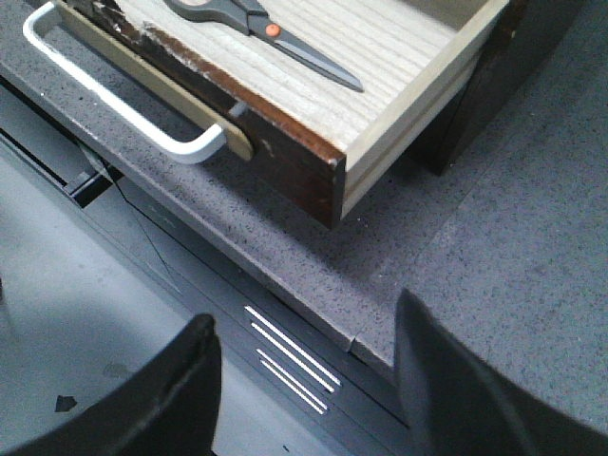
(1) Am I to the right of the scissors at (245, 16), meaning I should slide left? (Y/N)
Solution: Y
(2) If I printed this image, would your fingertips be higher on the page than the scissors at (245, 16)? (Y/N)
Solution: N
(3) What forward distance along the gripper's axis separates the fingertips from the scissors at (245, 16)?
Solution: around 273 millimeters
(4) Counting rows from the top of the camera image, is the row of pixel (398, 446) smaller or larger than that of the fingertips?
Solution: larger
